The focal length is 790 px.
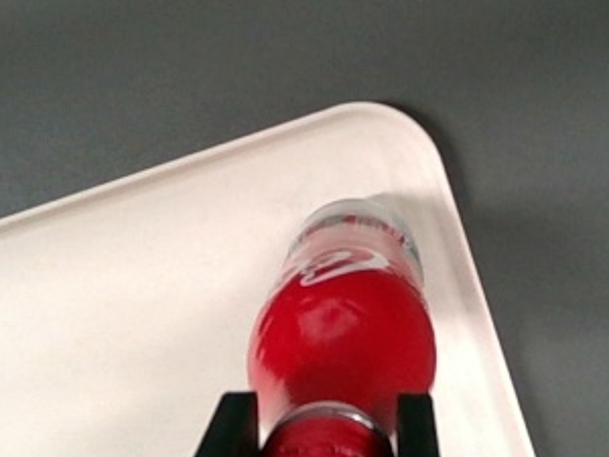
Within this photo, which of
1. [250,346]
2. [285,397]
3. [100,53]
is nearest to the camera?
[285,397]

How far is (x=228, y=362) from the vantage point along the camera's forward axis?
1.155 feet

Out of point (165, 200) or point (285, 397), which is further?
point (165, 200)

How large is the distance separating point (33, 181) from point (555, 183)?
0.229 metres

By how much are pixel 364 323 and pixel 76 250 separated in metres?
0.198

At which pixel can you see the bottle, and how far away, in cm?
(340, 332), 19.8 cm

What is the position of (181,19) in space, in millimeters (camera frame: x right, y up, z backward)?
(-53, 91, -339)

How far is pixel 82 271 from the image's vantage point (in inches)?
14.20

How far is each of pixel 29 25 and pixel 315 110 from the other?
13.5cm

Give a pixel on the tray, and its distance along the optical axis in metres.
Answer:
(11, 372), 0.373 metres

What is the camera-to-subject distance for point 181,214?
348mm

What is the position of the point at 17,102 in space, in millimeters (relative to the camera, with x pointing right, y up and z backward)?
(-128, 57, -358)

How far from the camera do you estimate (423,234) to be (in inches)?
12.90

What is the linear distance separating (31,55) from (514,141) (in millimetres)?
216

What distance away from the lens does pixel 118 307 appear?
359mm

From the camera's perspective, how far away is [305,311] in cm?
20.6

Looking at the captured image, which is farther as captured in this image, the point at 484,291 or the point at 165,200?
the point at 165,200

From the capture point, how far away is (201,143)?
34.4cm

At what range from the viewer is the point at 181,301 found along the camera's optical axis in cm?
35.3
